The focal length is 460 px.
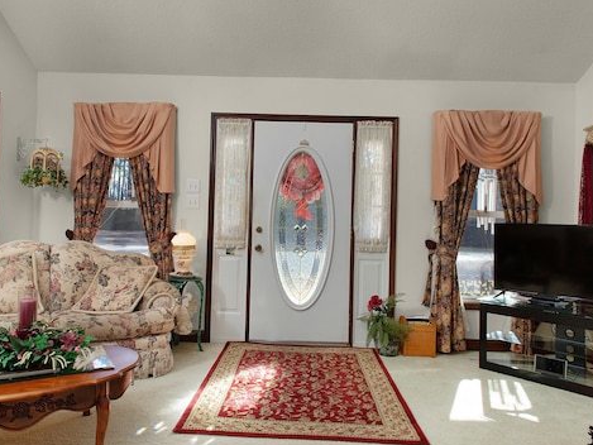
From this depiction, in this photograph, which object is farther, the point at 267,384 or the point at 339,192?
the point at 339,192

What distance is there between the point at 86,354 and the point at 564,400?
3156mm

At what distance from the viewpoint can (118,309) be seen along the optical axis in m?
3.48

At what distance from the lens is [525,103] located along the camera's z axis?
14.9 feet

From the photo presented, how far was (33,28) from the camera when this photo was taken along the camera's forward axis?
3.99 m

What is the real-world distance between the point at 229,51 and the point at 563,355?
3.80 m

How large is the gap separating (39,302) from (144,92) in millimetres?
2206

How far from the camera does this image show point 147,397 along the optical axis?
3027mm

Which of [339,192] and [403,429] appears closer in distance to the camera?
[403,429]

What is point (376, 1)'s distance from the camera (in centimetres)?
373

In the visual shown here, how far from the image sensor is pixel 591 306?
4143mm

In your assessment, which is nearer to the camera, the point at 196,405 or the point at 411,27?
the point at 196,405

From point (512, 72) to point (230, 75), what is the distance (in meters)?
2.68

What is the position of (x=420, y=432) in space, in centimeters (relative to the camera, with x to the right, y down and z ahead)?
(70, 119, 268)

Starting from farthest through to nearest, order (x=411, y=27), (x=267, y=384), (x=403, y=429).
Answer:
(x=411, y=27)
(x=267, y=384)
(x=403, y=429)

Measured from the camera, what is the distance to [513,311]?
379 cm

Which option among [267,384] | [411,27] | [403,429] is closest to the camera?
[403,429]

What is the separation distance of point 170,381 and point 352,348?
5.89 feet

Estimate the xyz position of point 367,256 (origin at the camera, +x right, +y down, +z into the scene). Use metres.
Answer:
(0.69, 0.32, 4.54)

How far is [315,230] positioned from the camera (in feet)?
14.9

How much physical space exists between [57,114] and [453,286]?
4.18m

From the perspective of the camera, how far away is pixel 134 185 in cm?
443

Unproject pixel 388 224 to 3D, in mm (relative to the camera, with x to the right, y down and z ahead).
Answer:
(886, 17, 4501)
